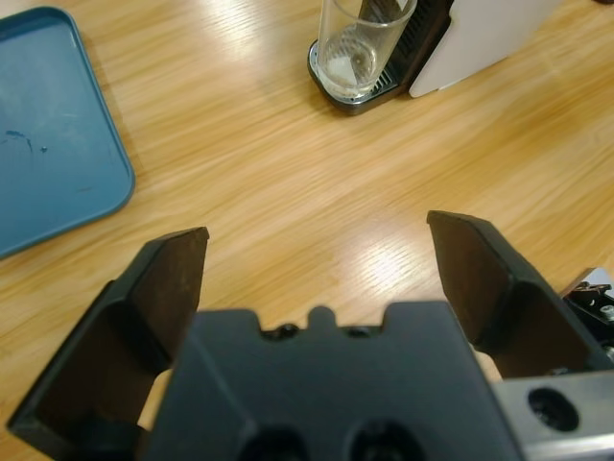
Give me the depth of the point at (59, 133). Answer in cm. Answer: 26.1
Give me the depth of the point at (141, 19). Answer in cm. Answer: 29.4
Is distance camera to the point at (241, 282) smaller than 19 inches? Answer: yes
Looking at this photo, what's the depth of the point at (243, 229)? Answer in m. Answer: 0.274
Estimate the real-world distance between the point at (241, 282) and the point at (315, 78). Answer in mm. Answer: 217
